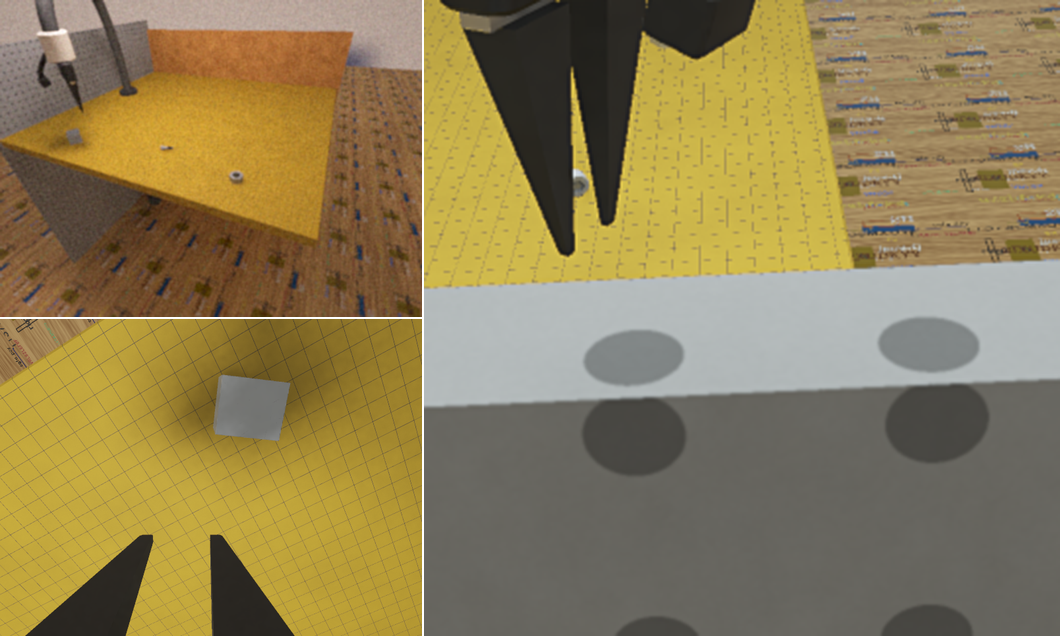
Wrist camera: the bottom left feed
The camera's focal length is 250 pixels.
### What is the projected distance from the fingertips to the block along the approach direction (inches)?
3.1 inches

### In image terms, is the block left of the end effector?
No

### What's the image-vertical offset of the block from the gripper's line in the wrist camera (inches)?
1.9 inches up

